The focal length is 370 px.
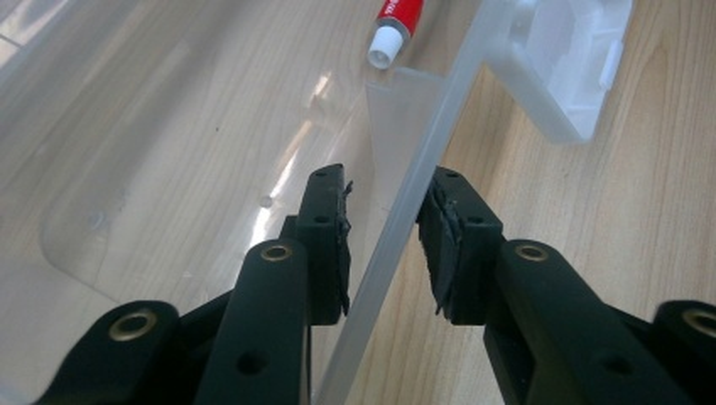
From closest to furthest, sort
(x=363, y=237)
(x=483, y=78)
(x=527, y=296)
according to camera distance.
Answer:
(x=527, y=296) < (x=363, y=237) < (x=483, y=78)

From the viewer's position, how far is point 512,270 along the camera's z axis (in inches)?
2.69

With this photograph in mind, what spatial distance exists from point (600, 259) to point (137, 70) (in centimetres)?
26.5

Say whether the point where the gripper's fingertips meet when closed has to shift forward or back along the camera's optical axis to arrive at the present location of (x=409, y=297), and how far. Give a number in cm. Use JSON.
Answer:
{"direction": "forward", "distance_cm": 4.9}

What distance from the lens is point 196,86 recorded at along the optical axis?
0.21 meters

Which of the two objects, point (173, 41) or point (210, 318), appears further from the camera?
point (173, 41)

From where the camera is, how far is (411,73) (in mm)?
198

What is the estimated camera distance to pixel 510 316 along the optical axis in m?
0.07

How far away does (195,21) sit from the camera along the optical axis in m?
0.23

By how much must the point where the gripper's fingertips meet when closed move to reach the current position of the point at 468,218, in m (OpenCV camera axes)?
(0.014, 0.001, -0.033)

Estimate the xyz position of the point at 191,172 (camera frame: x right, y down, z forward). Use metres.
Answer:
(-0.086, -0.016, 0.190)

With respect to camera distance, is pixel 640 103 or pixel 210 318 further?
pixel 640 103

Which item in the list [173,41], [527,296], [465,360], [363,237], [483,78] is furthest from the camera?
[173,41]

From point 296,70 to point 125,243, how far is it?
127 mm

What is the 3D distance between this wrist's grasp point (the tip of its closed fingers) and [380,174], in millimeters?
71

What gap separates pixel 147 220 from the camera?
0.18m

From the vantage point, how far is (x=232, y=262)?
17.2 cm

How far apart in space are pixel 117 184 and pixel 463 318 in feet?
0.62

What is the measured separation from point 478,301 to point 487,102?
138 millimetres

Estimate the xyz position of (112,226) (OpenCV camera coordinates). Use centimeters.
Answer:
(-12.4, 1.2, 18.3)

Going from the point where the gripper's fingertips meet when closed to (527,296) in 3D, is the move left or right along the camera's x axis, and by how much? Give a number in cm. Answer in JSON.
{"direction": "right", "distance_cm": 1.9}

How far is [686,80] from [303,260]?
222mm

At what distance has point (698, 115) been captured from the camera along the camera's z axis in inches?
6.98

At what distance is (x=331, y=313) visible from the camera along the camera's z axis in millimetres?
84

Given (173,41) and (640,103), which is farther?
(173,41)

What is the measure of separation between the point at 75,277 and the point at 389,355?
0.15 metres

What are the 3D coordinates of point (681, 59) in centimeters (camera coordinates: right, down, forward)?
(16.7, -7.4, 18.8)
